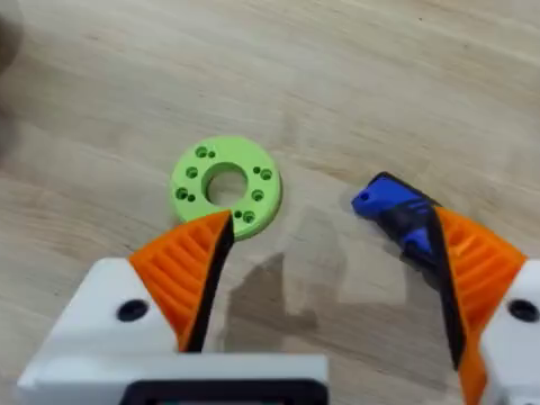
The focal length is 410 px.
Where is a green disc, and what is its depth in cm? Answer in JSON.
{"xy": [225, 153], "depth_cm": 34.2}
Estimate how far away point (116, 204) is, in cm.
34.6
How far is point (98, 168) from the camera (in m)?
0.354
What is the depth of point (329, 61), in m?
0.397
